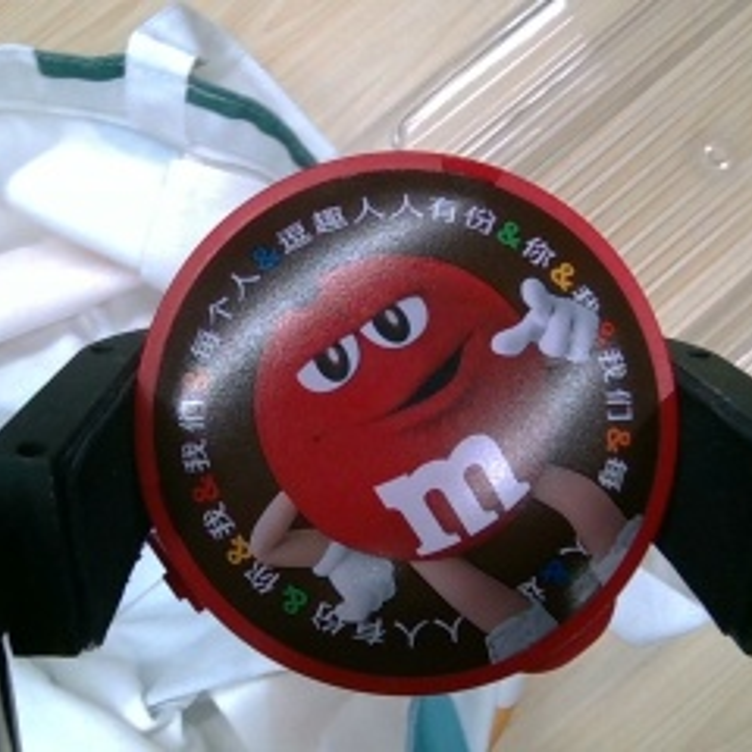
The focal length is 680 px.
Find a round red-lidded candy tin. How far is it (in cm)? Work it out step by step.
Position in the image: (405, 393)
Opposite edges: (139, 423), (675, 423)
Span in the image = 675 - 139 = 536 px
Real span: about 6.7 cm
Depth = focal length * real span / span in the image = 680 * 6.7 / 536 = 8.5 cm
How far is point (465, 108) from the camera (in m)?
0.31
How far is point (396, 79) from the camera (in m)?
0.31
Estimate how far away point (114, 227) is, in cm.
26.5
